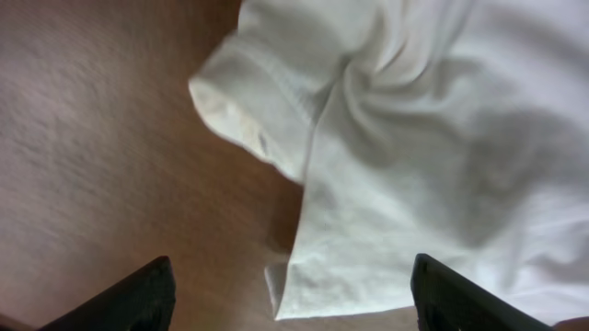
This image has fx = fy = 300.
The move that takes the tool tip to the white cloth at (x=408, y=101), in its own frame, is 0.050 m right, 0.041 m up and 0.058 m forward.
